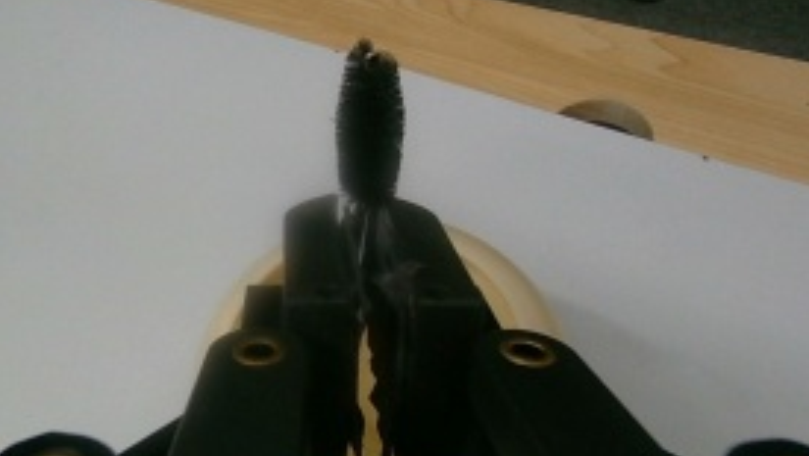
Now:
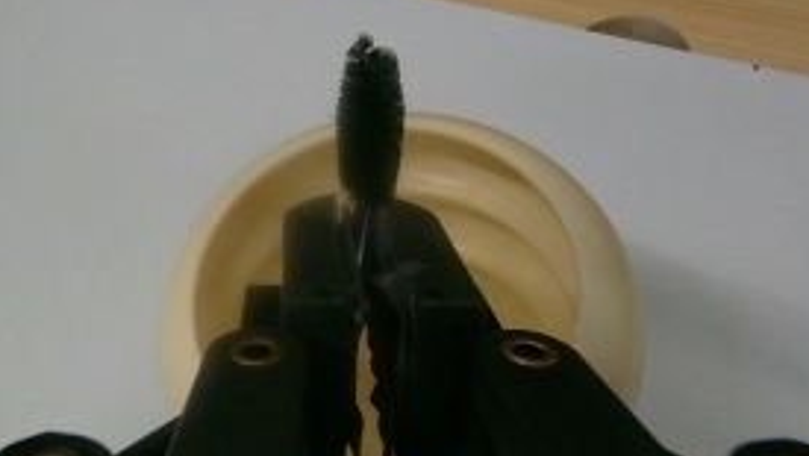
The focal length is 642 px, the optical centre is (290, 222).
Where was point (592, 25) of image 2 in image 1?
[567, 107]
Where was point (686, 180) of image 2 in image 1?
[641, 258]
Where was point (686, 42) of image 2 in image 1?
[650, 127]
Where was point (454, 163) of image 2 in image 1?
hidden
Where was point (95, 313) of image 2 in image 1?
[120, 356]
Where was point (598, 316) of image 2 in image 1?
hidden
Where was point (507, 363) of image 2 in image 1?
on the gripper
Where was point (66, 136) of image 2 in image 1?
[93, 189]
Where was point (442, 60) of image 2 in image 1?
[434, 136]
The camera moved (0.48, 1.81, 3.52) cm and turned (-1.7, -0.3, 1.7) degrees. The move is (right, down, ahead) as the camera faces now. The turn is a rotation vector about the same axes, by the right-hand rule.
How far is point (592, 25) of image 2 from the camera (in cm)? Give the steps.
Match in image 1: (567, 107)
Lens distortion: small
Without the rotation = (567, 107) rotated by (1.7, 0.3, -1.7) degrees = (569, 79)
Shift in y = 79 − 25 = 54 px
Pixels from centre = 79 − 222 = -143 px
Depth = (focal length × move down − pixels from centre × move ahead) ÷ shift = (642 × 1.81 − (-143) × 3.52) ÷ 54 = (1162.02 − (-503.36)) ÷ 54 = 1665.38 ÷ 54 = 30.8 cm
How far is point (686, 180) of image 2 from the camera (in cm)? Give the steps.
Match in image 1: (641, 258)
Lens distortion: small
Without the rotation = (641, 258) rotated by (1.7, 0.3, -1.7) degrees = (646, 229)
Shift in y = 229 − 180 = 49 px
Pixels from centre = 229 − 222 = 7 px
Depth = (focal length × move down − pixels from centre × move ahead) ÷ shift = (642 × 1.81 − 7 × 3.52) ÷ 49 = (1162.02 − 24.64) ÷ 49 = 1137.38 ÷ 49 = 23.2 cm
